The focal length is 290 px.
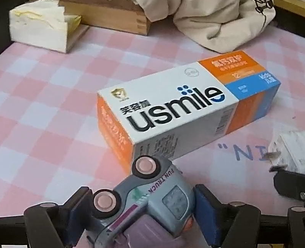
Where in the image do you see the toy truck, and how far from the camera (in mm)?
[143, 211], 128 mm

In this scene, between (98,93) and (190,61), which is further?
(190,61)

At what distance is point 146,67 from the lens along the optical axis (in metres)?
0.283

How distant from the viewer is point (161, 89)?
20.2 cm

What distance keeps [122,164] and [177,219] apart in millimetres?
80

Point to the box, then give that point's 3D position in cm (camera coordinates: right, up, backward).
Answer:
[181,107], at (2.0, 1.1, -19.3)

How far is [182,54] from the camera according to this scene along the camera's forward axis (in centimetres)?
30.7

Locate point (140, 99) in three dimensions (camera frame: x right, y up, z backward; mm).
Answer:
(-8, 17, -193)

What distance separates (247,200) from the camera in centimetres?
19.4

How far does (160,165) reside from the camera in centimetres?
14.2

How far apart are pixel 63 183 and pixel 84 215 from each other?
0.074 meters

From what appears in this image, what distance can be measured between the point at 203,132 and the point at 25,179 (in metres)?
0.133

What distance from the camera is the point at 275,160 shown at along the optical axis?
0.682 ft

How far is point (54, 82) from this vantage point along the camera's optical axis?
255mm

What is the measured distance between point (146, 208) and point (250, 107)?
138 millimetres

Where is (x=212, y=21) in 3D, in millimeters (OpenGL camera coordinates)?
(73, 124, -328)

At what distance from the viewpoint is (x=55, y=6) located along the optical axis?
265 millimetres

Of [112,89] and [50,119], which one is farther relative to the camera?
[50,119]
